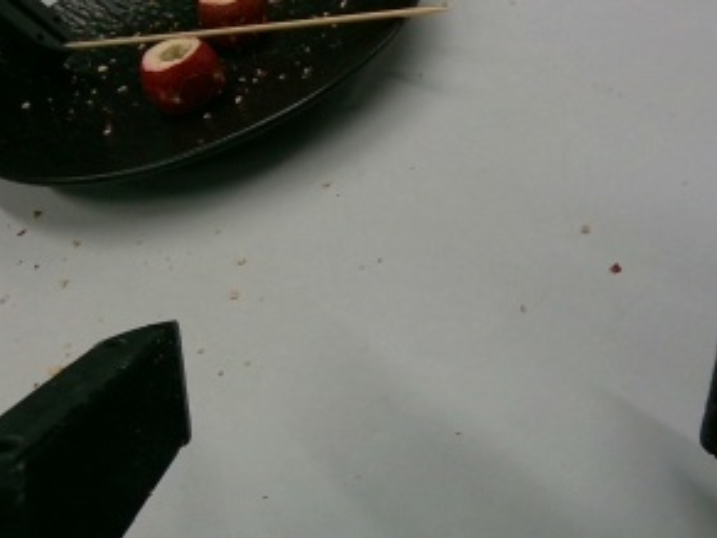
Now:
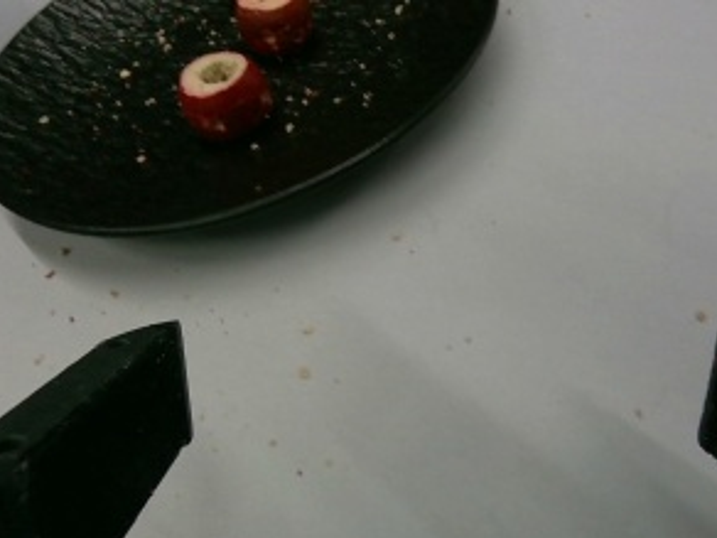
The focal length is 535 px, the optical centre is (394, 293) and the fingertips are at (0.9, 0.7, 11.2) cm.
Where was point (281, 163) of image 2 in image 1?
[226, 122]
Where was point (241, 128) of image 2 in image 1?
[196, 101]
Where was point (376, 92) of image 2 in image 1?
[316, 66]
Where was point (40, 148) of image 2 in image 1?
[19, 127]
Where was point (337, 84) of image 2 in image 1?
[284, 64]
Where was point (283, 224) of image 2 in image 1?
[230, 181]
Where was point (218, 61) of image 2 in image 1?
[177, 44]
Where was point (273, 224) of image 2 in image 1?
[221, 181]
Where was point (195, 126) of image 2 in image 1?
[154, 100]
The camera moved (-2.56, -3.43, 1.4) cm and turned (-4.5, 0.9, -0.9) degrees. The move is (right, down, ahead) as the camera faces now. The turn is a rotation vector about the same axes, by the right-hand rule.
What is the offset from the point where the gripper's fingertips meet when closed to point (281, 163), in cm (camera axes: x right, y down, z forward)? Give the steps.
Same point in image 1: (226, 122)
Lens distortion: small
With the camera's turn undone = (226, 122) rotated by (4.5, -0.9, 0.9) degrees = (215, 71)
Disparity in y = 71 - 163 = -92 px
Pixels from centre = 71 - 293 = -222 px
Depth = (focal length * move down - pixels from centre * move ahead) / disparity = (535 * (-3.43) - (-222) * 1.4) / (-92) = (-1835.05 - (-310.8)) / (-92) = -1524.25 / (-92) = 16.6 cm
Right of the camera = (x - centre x) * depth / focal length = (281 - 394) * 16.6 / 535 = -3.5 cm
Down from the camera = (y - centre y) * depth / focal length = (163 - 293) * 16.6 / 535 = -4.0 cm
From the fingertips = (right, down, depth) - fingertips = (-3.5, -4.0, 16.6) - (0.9, 0.7, 11.2) = (-4.4, -4.7, 5.4) cm
Between the fingers? no
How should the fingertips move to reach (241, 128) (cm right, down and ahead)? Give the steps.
Same point in image 1: (196, 101)
Lens distortion: small
With the camera's turn undone = (196, 101) rotated by (4.5, -0.9, 0.9) degrees = (183, 47)
Disparity in y = 47 - 128 = -81 px
Pixels from centre = 47 - 293 = -246 px
Depth = (focal length * move down - pixels from centre * move ahead) / disparity = (535 * (-3.43) - (-246) * 1.4) / (-81) = (-1835.05 - (-344.4)) / (-81) = -1490.65 / (-81) = 18.4 cm
Right of the camera = (x - centre x) * depth / focal length = (241 - 394) * 18.4 / 535 = -5.3 cm
Down from the camera = (y - centre y) * depth / focal length = (128 - 293) * 18.4 / 535 = -5.7 cm
From the fingertips = (right, down, depth) - fingertips = (-5.3, -5.7, 18.4) - (0.9, 0.7, 11.2) = (-6.2, -6.4, 7.2) cm
Between the fingers? no
